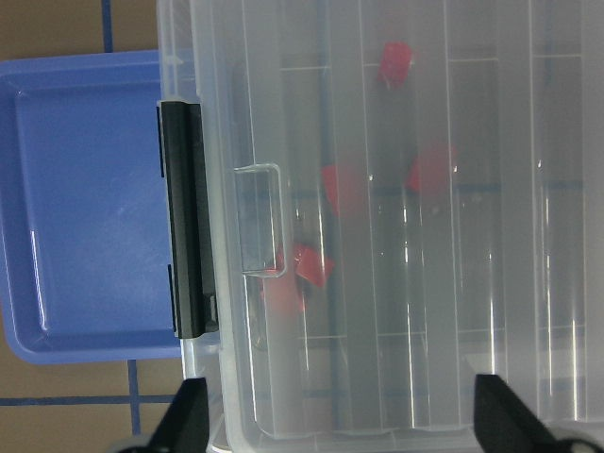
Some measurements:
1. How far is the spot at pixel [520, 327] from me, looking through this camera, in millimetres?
Maybe 274 mm.
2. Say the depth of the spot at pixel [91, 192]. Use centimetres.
It's 49.4 cm away.
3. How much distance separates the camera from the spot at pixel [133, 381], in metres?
I'd say 0.514 m.
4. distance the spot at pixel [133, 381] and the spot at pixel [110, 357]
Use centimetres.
Looks like 4.5 cm.
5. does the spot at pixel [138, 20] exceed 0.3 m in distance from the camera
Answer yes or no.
yes
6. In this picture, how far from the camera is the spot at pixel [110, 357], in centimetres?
The camera is 49.2 cm from the spot at pixel [110, 357].
